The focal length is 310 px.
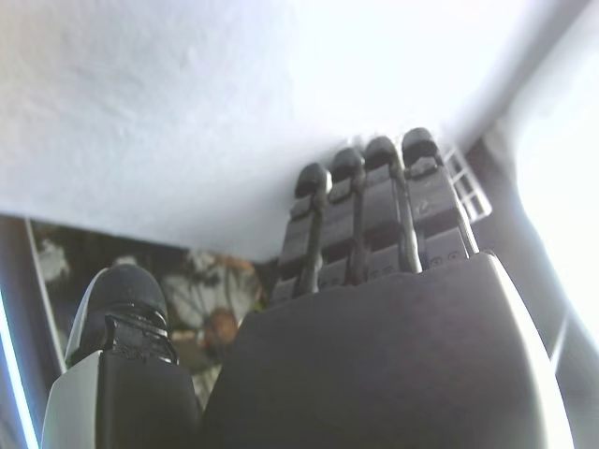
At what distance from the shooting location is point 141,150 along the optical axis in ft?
0.855

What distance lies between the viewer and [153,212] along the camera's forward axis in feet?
1.228

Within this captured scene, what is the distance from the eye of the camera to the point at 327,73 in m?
0.270

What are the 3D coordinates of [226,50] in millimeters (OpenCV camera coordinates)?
(-62, -125, 203)

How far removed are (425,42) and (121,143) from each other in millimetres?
281

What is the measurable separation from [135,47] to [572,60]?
1.607 feet

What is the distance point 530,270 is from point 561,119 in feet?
1.214

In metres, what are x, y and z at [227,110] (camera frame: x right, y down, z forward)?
(-0.078, -0.108, 0.261)

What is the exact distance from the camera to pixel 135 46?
0.569 ft

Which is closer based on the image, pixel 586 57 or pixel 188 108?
pixel 188 108

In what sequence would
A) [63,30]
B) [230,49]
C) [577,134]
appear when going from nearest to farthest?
[63,30] → [230,49] → [577,134]

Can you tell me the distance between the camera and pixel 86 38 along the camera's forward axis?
15.8 centimetres

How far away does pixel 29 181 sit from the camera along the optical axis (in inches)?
9.31

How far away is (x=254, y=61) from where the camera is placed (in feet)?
0.730

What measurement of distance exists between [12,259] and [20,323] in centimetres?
10.5

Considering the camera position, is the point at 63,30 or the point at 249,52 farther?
the point at 249,52

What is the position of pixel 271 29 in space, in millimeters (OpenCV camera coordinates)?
(-32, -139, 204)

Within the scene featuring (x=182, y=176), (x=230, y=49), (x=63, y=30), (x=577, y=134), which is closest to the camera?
(x=63, y=30)

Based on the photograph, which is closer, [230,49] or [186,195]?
[230,49]

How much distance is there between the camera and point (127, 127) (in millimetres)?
231

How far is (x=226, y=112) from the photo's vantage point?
262mm

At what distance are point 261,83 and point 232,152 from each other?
94 mm

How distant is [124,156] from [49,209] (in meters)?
0.097
